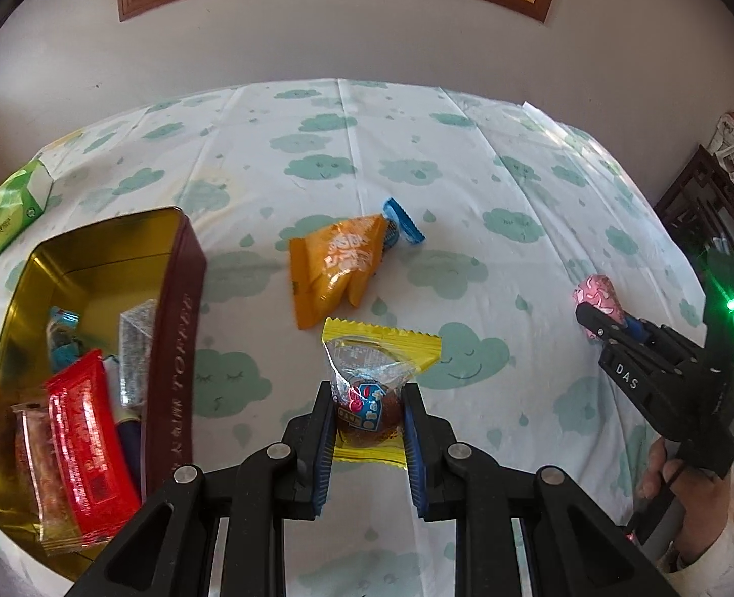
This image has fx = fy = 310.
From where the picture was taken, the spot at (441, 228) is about 25.0 cm away.
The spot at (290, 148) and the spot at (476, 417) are 30.1 cm apart.
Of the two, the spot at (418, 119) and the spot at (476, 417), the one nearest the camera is the spot at (476, 417).
